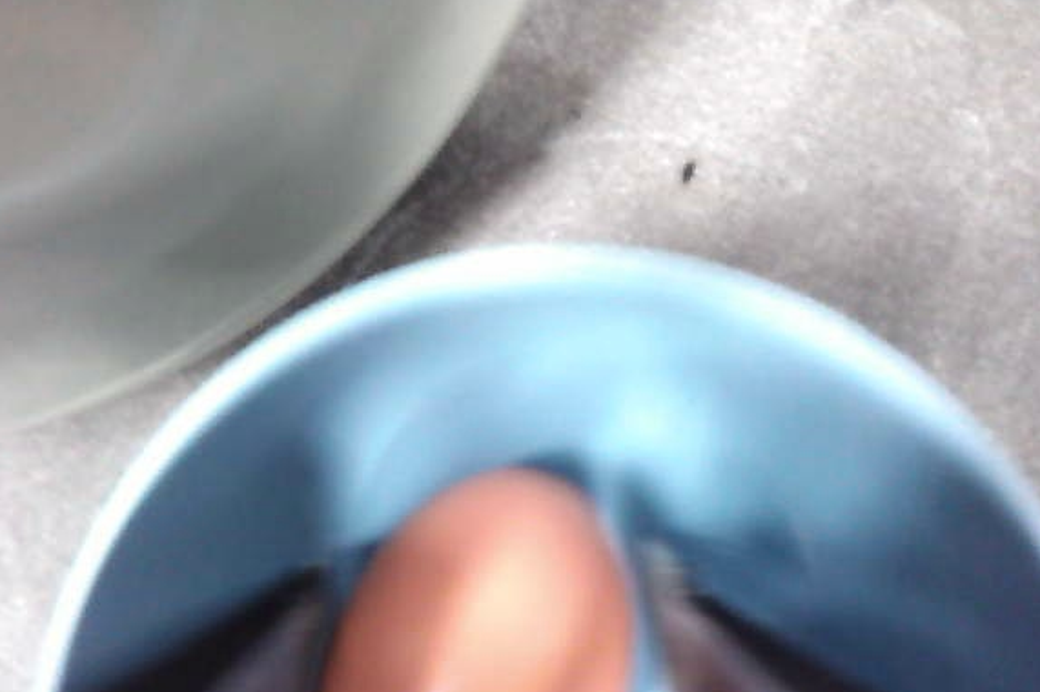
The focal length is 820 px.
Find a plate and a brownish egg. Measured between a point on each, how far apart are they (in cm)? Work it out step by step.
Plate: at (716, 447), depth ≈ 12.1 cm
Brownish egg: at (479, 647), depth ≈ 10.4 cm
Offset across the image ≈ 4.3 cm
Depth offset = 12.1 - 10.4 = 1.7 cm
Total distance = √(offset across the image² + depth offset²) = √(4.3² + 1.7²) = 4.6 cm
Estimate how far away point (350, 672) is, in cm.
11.1
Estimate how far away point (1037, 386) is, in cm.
14.2
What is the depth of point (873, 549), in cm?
11.0
